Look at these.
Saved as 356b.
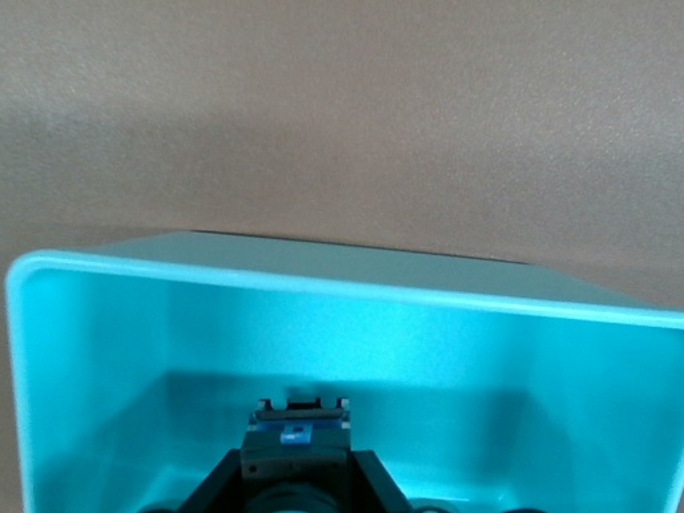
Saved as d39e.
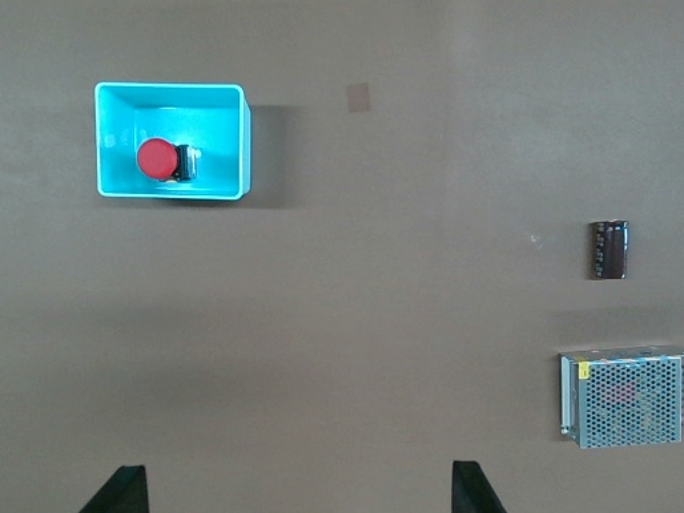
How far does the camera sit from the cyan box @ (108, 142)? ~52 cm
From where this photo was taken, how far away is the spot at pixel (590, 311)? ~58 cm
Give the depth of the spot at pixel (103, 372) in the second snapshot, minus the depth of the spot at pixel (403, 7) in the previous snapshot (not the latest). 44 cm
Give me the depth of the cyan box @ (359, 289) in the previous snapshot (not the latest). ~10 cm
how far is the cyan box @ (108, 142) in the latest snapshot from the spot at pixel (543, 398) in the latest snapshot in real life ~55 cm
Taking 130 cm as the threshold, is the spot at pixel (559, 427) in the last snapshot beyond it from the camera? no
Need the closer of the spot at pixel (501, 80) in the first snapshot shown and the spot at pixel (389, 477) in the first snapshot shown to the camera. the spot at pixel (389, 477) in the first snapshot shown
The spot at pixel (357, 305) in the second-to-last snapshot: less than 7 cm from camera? no
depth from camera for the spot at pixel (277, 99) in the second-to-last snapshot ~16 cm
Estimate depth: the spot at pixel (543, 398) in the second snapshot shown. ~59 cm
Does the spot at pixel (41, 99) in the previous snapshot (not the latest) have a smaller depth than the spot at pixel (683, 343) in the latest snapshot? yes
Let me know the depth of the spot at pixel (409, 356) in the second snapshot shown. ~59 cm
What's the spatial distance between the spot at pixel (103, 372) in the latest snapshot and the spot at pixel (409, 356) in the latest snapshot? ~36 cm
